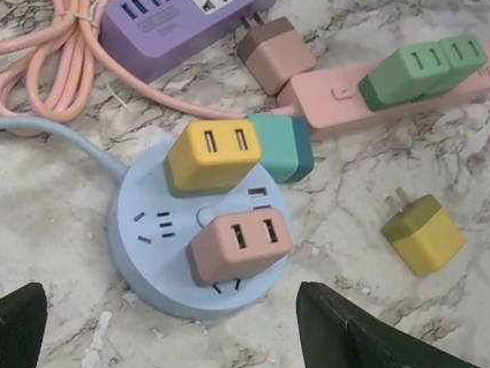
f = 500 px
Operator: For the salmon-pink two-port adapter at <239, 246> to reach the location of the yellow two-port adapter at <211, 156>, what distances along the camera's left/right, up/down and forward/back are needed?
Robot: left 0.01 meters; up 0.04 meters; forward 0.01 meters
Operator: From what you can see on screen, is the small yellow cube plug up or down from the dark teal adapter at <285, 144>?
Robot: down
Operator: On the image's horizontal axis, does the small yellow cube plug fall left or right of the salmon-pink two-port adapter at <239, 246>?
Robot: right
